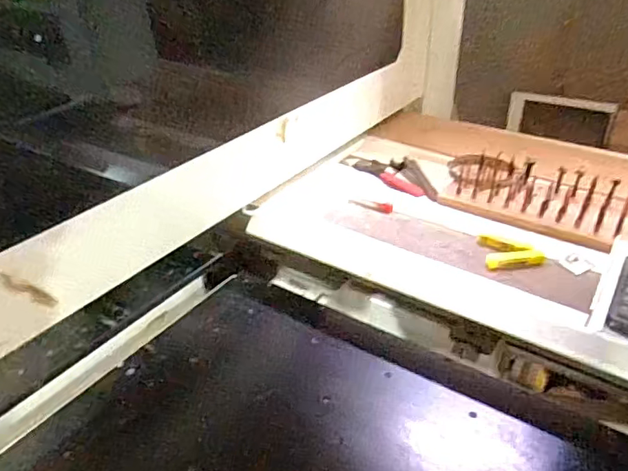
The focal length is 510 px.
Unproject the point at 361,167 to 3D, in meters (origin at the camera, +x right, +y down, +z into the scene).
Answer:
(0.109, -0.153, 1.164)

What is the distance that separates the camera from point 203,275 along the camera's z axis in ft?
3.45

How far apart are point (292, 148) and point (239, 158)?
144mm

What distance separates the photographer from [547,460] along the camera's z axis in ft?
2.13

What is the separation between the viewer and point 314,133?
3.487ft

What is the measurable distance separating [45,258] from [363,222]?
510mm

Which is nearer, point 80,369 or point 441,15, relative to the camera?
point 80,369

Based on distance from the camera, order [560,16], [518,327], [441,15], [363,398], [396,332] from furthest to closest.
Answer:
[560,16], [441,15], [396,332], [363,398], [518,327]

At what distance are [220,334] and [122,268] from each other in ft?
0.65

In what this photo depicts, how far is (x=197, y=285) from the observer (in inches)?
41.17

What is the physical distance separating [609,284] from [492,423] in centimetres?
24.9

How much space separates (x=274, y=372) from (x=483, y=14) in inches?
88.49

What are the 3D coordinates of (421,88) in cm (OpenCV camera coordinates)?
(30.1, -41.1, 143.5)

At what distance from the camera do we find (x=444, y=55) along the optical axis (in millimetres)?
1495

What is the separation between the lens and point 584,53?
2.16 meters

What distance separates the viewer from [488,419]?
0.70 m

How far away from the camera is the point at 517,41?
239.3 centimetres

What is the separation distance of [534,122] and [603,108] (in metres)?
0.32

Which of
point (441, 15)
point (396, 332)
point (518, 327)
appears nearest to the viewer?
point (518, 327)

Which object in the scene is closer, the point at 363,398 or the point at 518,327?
the point at 518,327

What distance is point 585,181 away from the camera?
3.144 feet

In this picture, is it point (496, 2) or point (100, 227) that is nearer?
point (100, 227)

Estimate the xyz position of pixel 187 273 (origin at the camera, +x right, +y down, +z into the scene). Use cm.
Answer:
(-24.9, 7.6, 102.6)
